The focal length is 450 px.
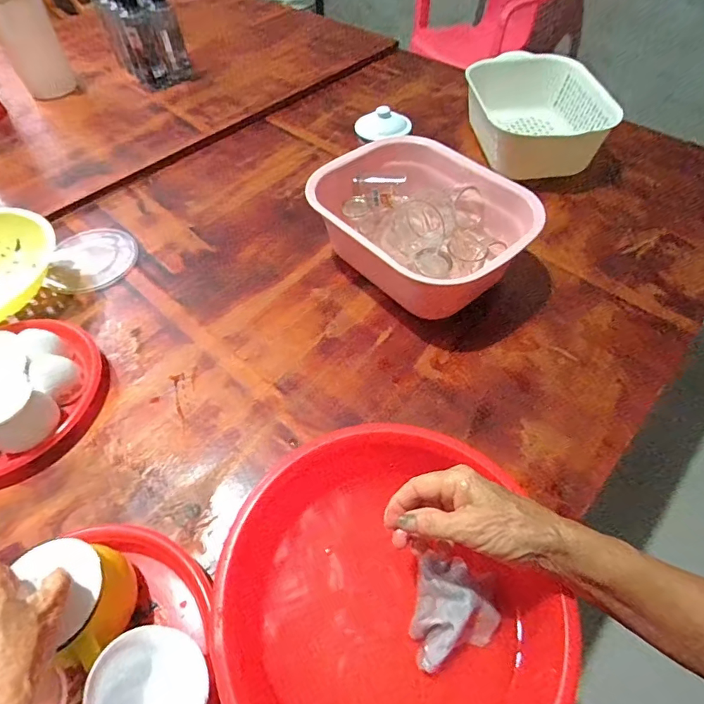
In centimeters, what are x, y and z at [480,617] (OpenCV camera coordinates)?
(11.4, 23.6, 39.8)

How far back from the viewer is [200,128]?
3.027 ft

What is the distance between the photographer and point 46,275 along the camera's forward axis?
2.290 feet

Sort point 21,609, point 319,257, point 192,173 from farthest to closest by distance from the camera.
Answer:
point 192,173, point 319,257, point 21,609

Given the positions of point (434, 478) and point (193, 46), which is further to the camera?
point (193, 46)

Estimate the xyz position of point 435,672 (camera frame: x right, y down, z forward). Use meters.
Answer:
(0.071, 0.273, 0.382)

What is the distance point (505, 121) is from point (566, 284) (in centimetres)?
43.2

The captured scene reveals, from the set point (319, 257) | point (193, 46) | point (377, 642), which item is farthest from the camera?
point (193, 46)

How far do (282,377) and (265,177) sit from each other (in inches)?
17.60

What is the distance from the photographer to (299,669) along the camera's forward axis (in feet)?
1.235

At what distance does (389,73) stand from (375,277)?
694mm

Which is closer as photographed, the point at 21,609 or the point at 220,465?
the point at 21,609

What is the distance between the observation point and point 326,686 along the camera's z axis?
37.3cm

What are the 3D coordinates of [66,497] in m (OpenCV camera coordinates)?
(-0.317, 0.161, 0.498)

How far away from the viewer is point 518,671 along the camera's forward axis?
36.2 cm

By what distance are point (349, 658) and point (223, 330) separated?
41.5 centimetres

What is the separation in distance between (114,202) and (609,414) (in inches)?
33.36

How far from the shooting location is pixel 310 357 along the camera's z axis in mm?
590

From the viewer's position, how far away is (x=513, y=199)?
596 millimetres

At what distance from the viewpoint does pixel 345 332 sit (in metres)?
0.612

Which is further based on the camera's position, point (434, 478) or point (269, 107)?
point (269, 107)

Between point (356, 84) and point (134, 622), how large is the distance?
106.0 cm

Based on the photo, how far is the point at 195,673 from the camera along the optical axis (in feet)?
1.145
